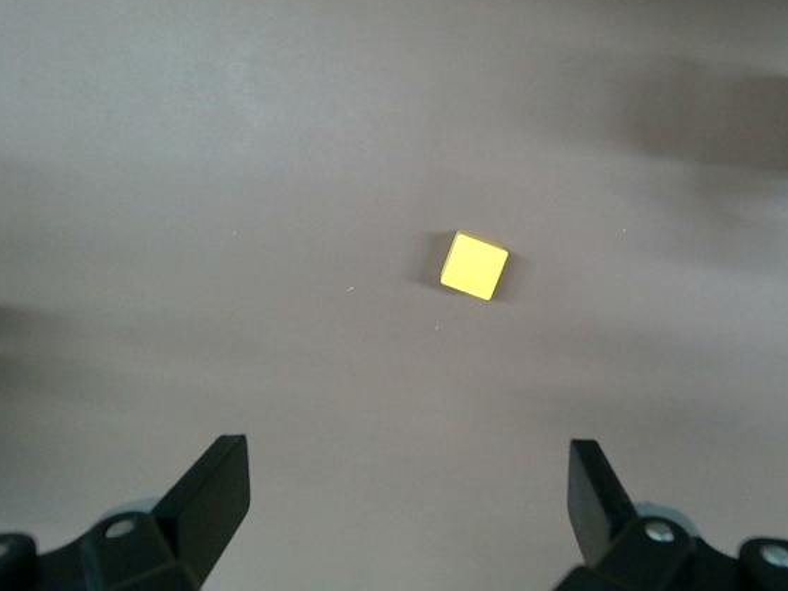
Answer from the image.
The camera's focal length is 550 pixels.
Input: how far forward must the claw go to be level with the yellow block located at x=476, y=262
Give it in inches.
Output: 13.8in
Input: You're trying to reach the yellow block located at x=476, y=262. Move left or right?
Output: right
